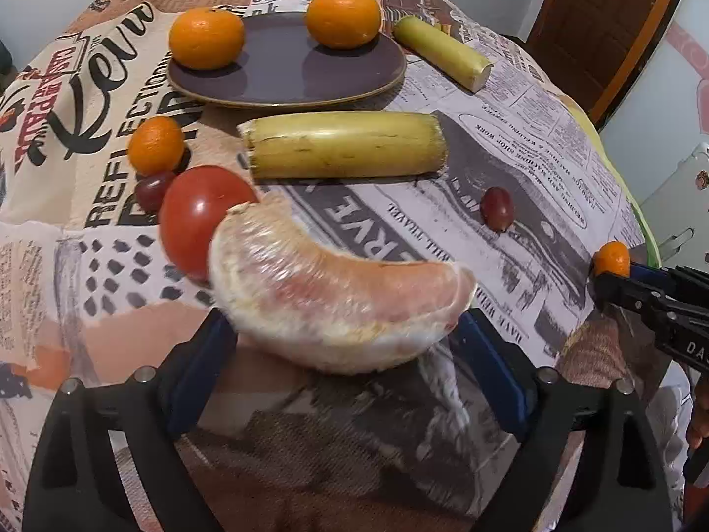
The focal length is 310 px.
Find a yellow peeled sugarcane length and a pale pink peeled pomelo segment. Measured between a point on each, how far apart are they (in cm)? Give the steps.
Yellow peeled sugarcane length: at (341, 145), depth: about 14.6 cm
Pale pink peeled pomelo segment: at (341, 296), depth: about 8.9 cm
Difference across the image: about 6.1 cm
Depth difference = 14.6 - 8.9 = 5.7 cm
Distance = sqrt(difference across the image^2 + depth difference^2) = sqrt(6.1^2 + 5.7^2) = 8.3 cm
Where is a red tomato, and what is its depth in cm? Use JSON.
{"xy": [198, 217], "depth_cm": 10.4}
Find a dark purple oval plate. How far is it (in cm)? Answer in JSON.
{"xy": [287, 73], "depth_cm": 21.2}
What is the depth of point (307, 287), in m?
0.090
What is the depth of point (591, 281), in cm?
15.4
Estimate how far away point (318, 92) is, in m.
0.197
